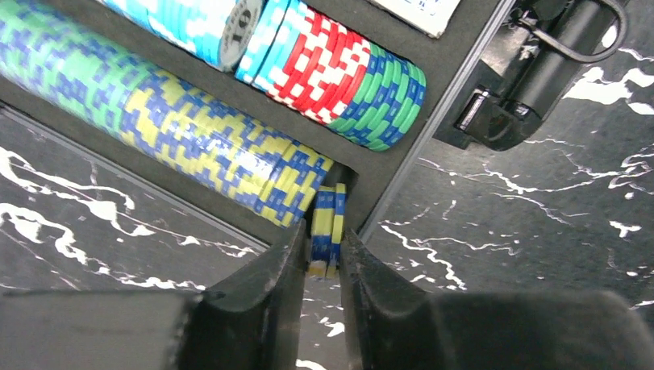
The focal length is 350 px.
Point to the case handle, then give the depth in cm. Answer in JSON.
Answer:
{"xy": [556, 50], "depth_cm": 16.2}

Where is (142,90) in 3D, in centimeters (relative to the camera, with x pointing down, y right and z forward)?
(-3.9, -7.6, 14.3)

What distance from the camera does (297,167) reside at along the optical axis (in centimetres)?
14.8

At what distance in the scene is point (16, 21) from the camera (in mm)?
141

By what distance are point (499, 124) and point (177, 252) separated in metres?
0.21

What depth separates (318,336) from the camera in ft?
0.79

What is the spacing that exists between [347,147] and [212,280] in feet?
0.47

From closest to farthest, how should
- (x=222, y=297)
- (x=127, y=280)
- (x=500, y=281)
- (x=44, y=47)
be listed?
1. (x=222, y=297)
2. (x=44, y=47)
3. (x=500, y=281)
4. (x=127, y=280)

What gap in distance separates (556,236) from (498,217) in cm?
3.7

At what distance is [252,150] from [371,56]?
6.0 cm

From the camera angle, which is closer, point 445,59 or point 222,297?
point 222,297

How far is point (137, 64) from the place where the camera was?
0.485ft

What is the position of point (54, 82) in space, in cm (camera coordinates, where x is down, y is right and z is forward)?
(-4.3, -11.3, 14.4)

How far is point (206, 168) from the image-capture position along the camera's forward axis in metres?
0.15

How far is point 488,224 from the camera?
8.29 inches

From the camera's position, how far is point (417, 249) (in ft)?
0.72

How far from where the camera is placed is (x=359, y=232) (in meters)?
0.16

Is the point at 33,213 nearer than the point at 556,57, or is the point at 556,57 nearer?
the point at 556,57
